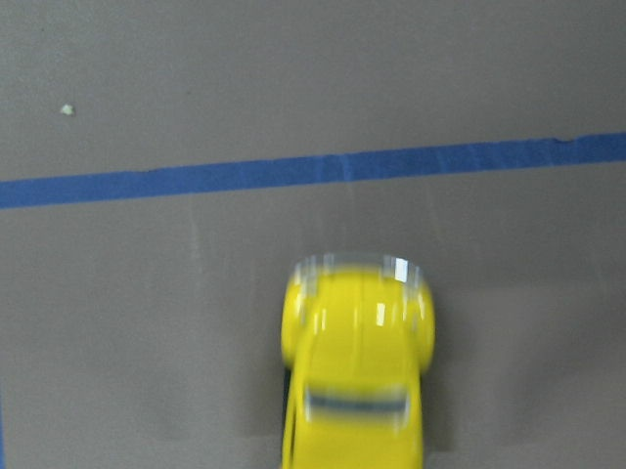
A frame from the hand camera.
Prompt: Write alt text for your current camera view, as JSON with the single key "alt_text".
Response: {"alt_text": "A blurry yellow toy car on a grey surface near a strip of blue tape."}

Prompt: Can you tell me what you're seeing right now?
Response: I see a yellow toy car, blurred and cut off by the bottom of the view, on a grey surface with a strip of blue tape running across it.

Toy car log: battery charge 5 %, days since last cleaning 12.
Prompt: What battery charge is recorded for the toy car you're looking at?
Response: 5 %

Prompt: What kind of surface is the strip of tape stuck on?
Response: The tape is stuck on a plain grey surface.

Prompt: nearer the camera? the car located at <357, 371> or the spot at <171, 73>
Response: The car located at <357, 371>

